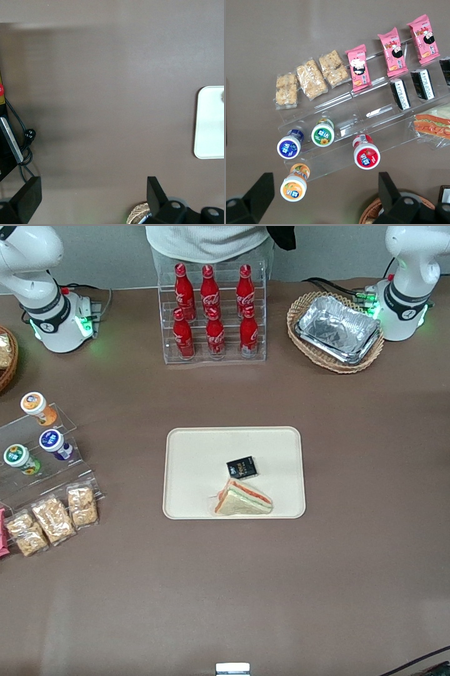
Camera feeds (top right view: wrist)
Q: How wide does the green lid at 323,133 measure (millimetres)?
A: 55 mm
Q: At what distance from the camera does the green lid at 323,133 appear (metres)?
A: 0.436 m
